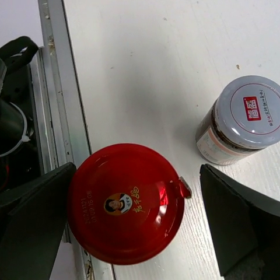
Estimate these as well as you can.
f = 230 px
does the metal rail at [63, 99] fall within 8 centimetres of gripper tips
Yes or no?
no
Distance from the jaw tips to the grey-lidded jar at [247, 120] along the approach axis?
Approximately 5 centimetres.
Side of the grey-lidded jar at [247, 120] with respect to the end effector: left or right?
My answer: right.
Could you estimate how far the red-capped bottle at [125, 203] is from the camera?
Around 12 centimetres.
